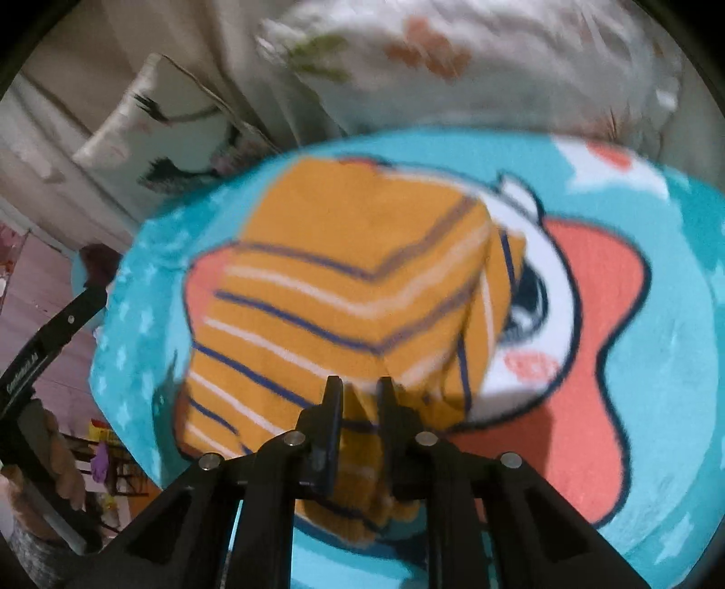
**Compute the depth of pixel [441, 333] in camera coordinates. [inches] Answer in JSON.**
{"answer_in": 5.4}

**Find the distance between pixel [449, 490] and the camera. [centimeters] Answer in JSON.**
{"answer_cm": 5.6}

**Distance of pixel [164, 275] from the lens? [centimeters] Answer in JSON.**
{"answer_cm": 36.8}

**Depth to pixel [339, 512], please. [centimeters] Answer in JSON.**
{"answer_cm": 11.3}

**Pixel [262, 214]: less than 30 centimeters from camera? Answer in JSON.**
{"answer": true}

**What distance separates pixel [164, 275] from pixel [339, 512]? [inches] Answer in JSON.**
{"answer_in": 16.8}

